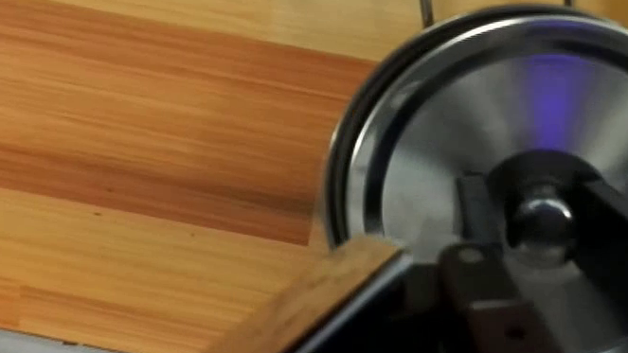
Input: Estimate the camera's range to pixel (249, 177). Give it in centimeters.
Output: 22.6 cm.
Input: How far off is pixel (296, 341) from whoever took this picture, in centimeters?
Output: 10.3 cm.
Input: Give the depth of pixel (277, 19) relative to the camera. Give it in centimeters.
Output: 20.8 cm.
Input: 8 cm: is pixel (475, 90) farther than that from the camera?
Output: Yes.
